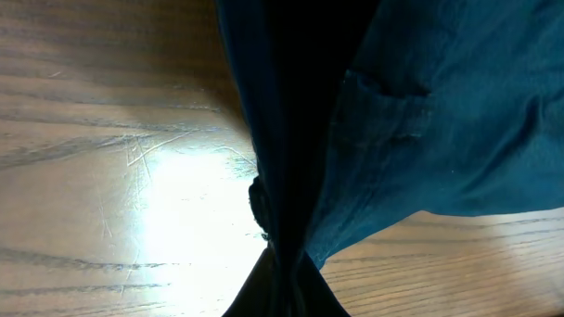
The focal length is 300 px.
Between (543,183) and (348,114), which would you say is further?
(543,183)

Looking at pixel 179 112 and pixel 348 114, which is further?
pixel 348 114

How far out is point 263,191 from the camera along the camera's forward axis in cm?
16.3

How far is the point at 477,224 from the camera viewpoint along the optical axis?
21.6 centimetres

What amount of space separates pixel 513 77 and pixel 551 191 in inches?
3.92

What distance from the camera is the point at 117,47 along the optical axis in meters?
0.127

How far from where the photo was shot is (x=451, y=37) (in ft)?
0.527

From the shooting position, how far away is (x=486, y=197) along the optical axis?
20.3 cm

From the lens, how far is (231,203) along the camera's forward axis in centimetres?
16.3

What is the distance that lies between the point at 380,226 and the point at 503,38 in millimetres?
130

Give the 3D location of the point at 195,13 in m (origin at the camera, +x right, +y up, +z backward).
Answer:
(-0.038, 0.063, -0.130)

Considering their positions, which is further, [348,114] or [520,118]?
[520,118]

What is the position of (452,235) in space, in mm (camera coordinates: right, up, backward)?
(122, -56, -213)

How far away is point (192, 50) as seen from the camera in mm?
135

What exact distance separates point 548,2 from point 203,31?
189mm

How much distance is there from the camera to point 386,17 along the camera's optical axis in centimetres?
15.1

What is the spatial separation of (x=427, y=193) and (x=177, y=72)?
16.1cm

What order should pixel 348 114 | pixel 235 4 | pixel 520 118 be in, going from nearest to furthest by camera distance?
pixel 235 4
pixel 348 114
pixel 520 118

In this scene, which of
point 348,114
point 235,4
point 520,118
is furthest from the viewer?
point 520,118

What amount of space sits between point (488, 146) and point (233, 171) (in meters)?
0.161

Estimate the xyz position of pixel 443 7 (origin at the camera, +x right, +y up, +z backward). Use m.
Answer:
(0.084, 0.078, -0.153)

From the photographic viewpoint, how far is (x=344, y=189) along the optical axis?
0.565 feet

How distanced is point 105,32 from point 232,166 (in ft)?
0.264
